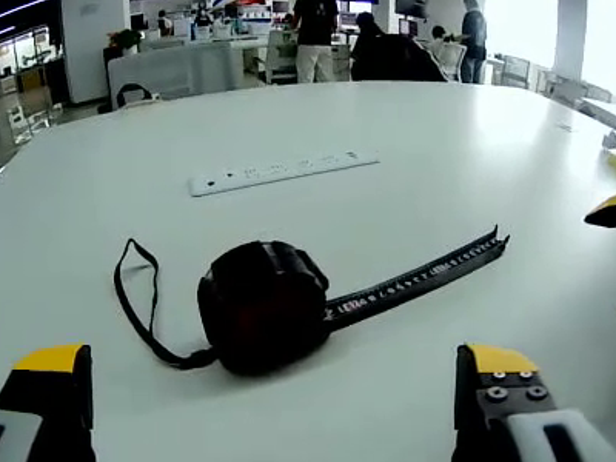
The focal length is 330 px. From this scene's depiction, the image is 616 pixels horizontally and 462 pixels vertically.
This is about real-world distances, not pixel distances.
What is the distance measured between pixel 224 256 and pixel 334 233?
17.2 centimetres

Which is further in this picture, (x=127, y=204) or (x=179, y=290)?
(x=127, y=204)

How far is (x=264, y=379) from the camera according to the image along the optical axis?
0.214 metres

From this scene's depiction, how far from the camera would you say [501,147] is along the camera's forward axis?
60.7 cm

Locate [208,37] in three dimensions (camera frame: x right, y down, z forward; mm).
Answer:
(-1554, -3031, 4291)

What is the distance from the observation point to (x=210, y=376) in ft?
0.696

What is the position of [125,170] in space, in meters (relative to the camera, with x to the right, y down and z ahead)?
(-0.301, -0.096, 0.469)

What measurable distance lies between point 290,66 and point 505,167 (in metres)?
2.813

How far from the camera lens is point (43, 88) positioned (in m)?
3.630

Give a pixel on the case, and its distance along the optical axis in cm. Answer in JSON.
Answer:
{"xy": [264, 307], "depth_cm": 18.9}

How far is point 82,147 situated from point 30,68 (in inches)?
224.03

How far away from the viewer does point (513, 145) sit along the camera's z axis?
0.627 metres

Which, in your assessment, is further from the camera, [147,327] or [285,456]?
[147,327]

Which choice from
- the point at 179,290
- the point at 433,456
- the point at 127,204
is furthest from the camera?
the point at 127,204

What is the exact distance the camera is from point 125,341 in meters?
0.226

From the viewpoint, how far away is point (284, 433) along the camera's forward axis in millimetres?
181

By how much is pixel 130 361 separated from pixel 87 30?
537.8 centimetres

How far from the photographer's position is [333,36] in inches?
105.44
